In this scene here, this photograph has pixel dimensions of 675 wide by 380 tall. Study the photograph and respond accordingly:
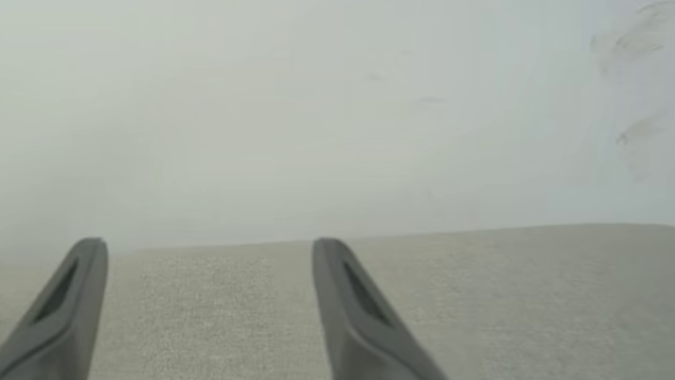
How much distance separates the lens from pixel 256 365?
280mm

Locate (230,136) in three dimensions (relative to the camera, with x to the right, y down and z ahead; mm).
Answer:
(-112, -57, 548)

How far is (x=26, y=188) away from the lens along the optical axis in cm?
53.8

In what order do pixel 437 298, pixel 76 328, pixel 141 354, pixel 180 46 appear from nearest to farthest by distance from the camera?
pixel 76 328, pixel 141 354, pixel 437 298, pixel 180 46

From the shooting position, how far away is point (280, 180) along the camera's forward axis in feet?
1.880

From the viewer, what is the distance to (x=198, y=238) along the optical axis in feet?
1.925

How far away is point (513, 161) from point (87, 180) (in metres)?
0.458

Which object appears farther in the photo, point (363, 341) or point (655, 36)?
point (655, 36)

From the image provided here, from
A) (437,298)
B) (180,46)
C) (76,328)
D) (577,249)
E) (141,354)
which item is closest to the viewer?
(76,328)

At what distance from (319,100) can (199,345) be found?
317 mm

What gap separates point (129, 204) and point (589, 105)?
19.12 inches

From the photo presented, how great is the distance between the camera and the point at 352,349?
8.4 cm

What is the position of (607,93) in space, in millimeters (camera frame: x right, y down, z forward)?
(255, -92, 581)

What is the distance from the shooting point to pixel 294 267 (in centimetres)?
39.2

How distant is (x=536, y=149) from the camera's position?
1.949ft

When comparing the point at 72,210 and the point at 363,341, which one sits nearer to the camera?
the point at 363,341

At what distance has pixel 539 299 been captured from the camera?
0.354 m

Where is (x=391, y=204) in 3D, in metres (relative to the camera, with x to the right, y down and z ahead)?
(0.056, 0.017, 0.599)

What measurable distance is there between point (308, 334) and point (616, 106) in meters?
0.430

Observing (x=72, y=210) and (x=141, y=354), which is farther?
(x=72, y=210)

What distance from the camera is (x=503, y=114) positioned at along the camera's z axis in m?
0.576

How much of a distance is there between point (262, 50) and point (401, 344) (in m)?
0.473

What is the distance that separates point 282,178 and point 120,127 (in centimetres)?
18.5
